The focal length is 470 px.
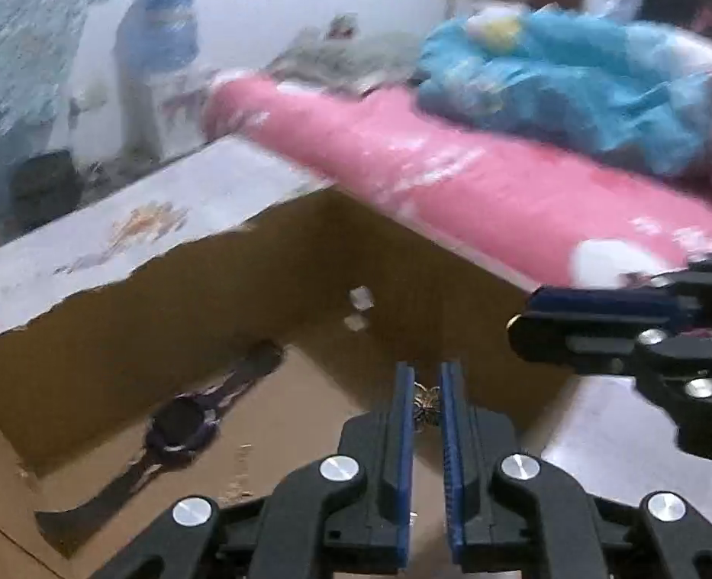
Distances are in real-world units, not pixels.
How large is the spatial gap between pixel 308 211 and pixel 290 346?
0.105 metres

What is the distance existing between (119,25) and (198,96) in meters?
0.497

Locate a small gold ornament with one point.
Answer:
(425, 401)

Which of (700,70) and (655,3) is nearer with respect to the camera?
(700,70)

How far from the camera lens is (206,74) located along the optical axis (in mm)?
1763

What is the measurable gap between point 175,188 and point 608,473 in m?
0.585

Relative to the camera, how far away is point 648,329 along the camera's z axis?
0.391 ft

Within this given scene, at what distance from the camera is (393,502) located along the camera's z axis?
74 millimetres

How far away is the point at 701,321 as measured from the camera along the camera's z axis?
0.131 metres

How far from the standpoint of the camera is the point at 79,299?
0.812 ft

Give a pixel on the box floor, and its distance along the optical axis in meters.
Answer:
[317, 407], 0.318 meters

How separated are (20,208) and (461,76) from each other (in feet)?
4.846

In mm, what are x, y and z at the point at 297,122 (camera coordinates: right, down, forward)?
(-92, -247, 670)

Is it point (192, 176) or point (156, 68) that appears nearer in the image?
point (192, 176)

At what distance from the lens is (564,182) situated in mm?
535

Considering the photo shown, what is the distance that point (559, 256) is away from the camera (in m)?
0.407

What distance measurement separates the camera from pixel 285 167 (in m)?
0.613

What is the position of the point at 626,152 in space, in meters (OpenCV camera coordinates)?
(0.376, -0.193, 0.563)

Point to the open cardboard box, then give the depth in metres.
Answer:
[113, 316], 0.267 metres

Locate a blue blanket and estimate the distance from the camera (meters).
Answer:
(571, 95), 0.588 meters
